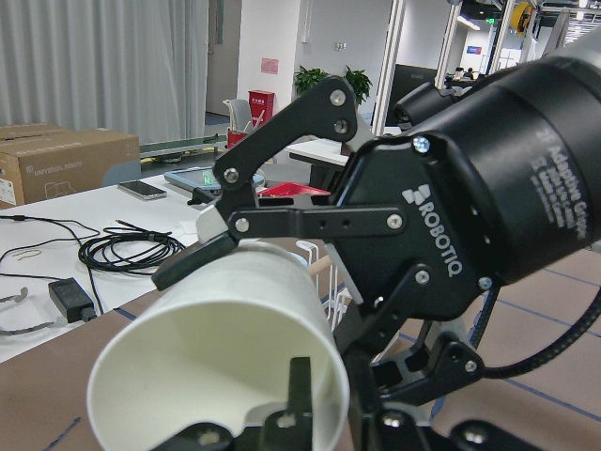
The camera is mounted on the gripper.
**Question:** closest to cam between pixel (513, 154) and pixel (223, 411)?
**Answer:** pixel (513, 154)

**Question:** Work out which of pixel (118, 317) and pixel (446, 319) is closer to the camera.
**Answer:** pixel (446, 319)

**Question:** Would you say pixel (577, 379) is behind pixel (308, 213), depth-wise, from the camera's view? (Y/N)
**Answer:** Y

**Question:** Estimate the camera's range to pixel (276, 353).
**Answer:** around 20.2 cm

**Question:** What's the straight distance from pixel (308, 213) over to pixel (223, 411)?
**Answer:** around 8.9 cm

**Question:** How distant is pixel (577, 379) from pixel (276, 353)?
**Answer:** around 63.6 cm

**Question:** How much distance lies between pixel (118, 317) and pixel (446, 319), point to point?
**Answer:** around 59.2 cm

